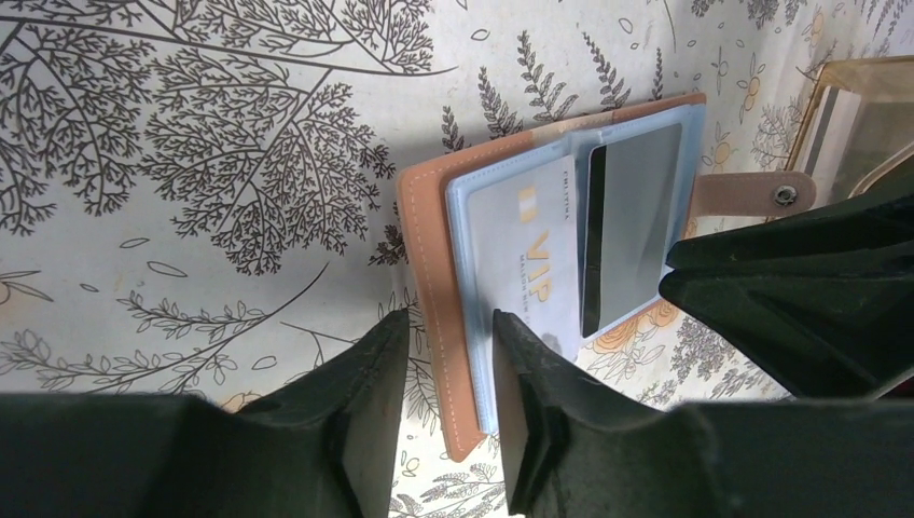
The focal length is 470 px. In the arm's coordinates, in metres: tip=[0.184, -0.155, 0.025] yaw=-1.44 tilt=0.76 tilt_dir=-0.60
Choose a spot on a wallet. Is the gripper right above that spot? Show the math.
Wallet: at (576, 194)
Where the gripper would land: (448, 319)
Gap right in the picture ≈ 0.056 m
Gap up in the picture ≈ 0.035 m
Picture right, in the arm's axes = (cos(yaw), sin(yaw)) = (cos(-1.44), sin(-1.44)) = (0.130, -0.991)
Picture up, in the arm's axes = (-sin(yaw), cos(yaw)) = (0.991, 0.130)
Move = gap right · picture right + gap up · picture up = 0.056 · (0.130, -0.991) + 0.035 · (0.991, 0.130) = (0.042, -0.051) m
Goal = tip + move = (0.184, -0.155) + (0.042, -0.051) = (0.226, -0.206) m
Length of the move = √(0.042² + (-0.051)²) = 0.066 m
Lined up (within 0.02 m)? 0.066 ≥ 0.02, so no
